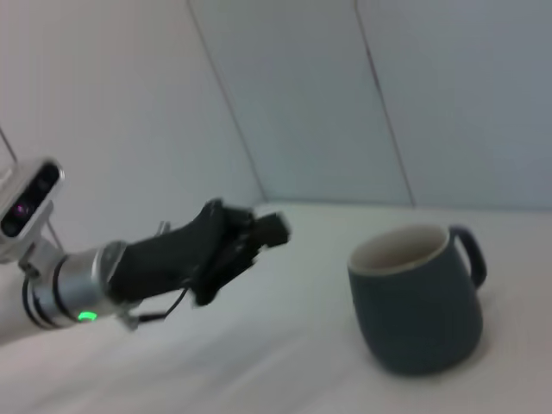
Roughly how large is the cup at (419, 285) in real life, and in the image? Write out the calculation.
Real span ≈ 11.3 cm
Edges: (408, 226), (437, 371)
Span in the image = sqrt((437 - 408)^2 + (371 - 226)^2) = 148 px
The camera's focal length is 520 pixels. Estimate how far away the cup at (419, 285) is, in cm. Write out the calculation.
Distance from the camera = focal length * real span / span in the image = 520 * 11.3 / 148 = 39.7 cm
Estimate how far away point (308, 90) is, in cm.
79.6
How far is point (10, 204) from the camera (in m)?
0.414
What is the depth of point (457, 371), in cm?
38.6
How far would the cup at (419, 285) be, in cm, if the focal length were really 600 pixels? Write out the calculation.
Distance from the camera = focal length * real span / span in the image = 600 * 11.3 / 148 = 45.8 cm
